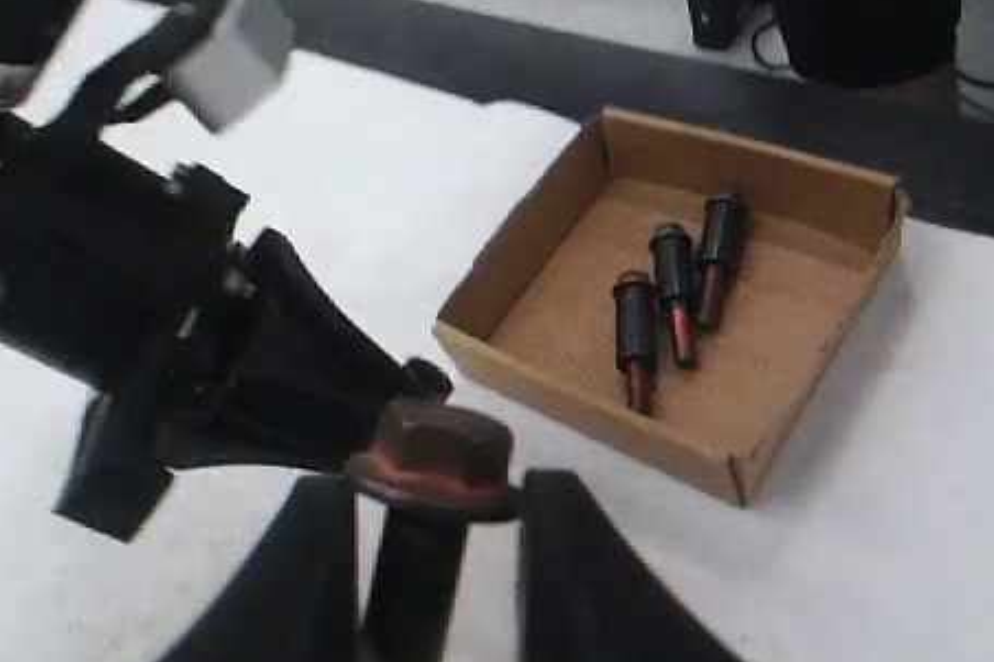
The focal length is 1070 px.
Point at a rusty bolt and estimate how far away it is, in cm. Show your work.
Position in the image: (434, 458)
Edges: (426, 511), (449, 408)
Span in pixels = sqrt((449 - 426)^2 + (511 - 408)^2) = 106 px
Actual span ≈ 1.2 cm
Depth = focal length * actual span / span in pixels = 1070 * 1.2 / 106 = 12.1 cm
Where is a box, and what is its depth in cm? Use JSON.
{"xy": [528, 320], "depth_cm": 52.7}
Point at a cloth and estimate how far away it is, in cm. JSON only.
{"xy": [929, 572], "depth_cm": 39.9}
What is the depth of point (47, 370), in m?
0.612
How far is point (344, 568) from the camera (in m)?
0.096
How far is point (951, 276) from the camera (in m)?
0.474
